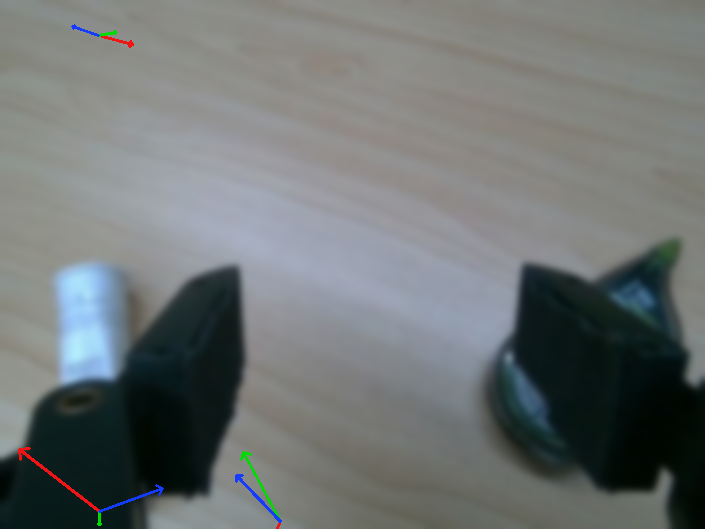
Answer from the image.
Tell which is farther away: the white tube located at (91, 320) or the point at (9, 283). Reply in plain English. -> Between the white tube located at (91, 320) and the point at (9, 283), the more distant from the lens is the point at (9, 283).
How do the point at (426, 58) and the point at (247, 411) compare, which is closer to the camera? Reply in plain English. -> From the camera's viewpoint, the closer of the point at (426, 58) and the point at (247, 411) is the point at (247, 411).
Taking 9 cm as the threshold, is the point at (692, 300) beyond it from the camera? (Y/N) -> Y
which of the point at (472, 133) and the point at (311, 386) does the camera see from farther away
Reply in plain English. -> Measured from the camera, the farther of the point at (472, 133) and the point at (311, 386) is the point at (472, 133).
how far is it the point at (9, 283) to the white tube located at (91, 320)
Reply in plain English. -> The distance separating the point at (9, 283) and the white tube located at (91, 320) is roughly 6.5 cm.
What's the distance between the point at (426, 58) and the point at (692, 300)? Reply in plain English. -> The point at (426, 58) and the point at (692, 300) are 16.7 cm apart.
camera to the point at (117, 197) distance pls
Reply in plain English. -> The point at (117, 197) sits 21.8 cm from the camera.
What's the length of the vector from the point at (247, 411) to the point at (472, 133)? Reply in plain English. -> From the point at (247, 411) to the point at (472, 133) it is 16.0 cm.
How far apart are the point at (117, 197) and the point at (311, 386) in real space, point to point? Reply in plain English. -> The distance from the point at (117, 197) to the point at (311, 386) is 12.8 cm.
